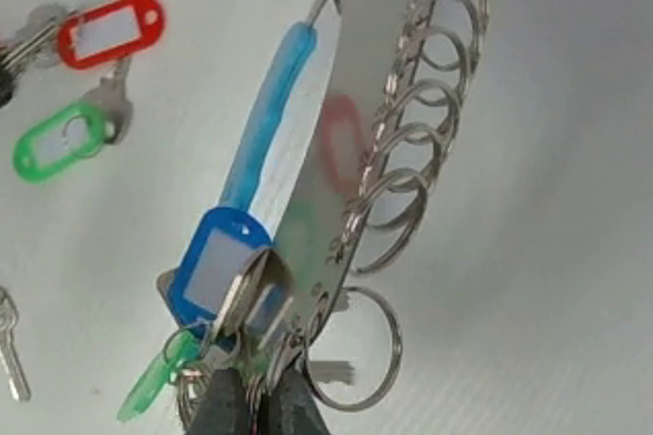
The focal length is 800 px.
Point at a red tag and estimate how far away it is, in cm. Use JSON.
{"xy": [97, 35], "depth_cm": 33.0}
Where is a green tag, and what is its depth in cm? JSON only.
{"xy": [70, 136], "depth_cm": 33.8}
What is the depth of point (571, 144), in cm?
27.5
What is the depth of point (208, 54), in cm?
31.8
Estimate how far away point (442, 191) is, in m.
0.29
